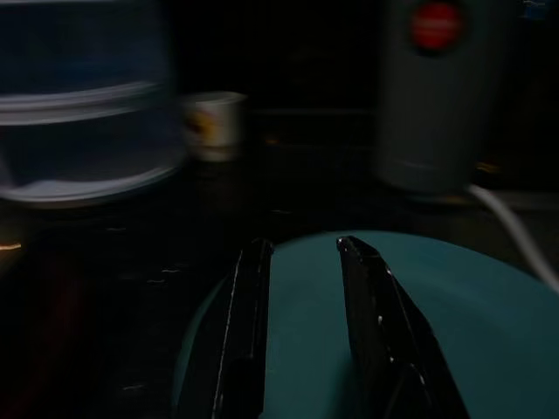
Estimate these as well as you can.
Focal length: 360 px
The surface at column 366, row 323 has a depth from the camera of 77 mm.
The Euclidean distance from the surface at column 265, row 243 to the surface at column 406, row 322 measures 42 mm.
The camera sees the surface at column 406, row 322 at a depth of 72 mm.
The extra depth of the surface at column 265, row 243 over the surface at column 367, row 324 is 21 mm.
Comparing how far the surface at column 267, row 277 and the surface at column 403, row 171 are from the camera, the nearer is the surface at column 267, row 277.
The surface at column 113, row 114 sits 363 mm from the camera.
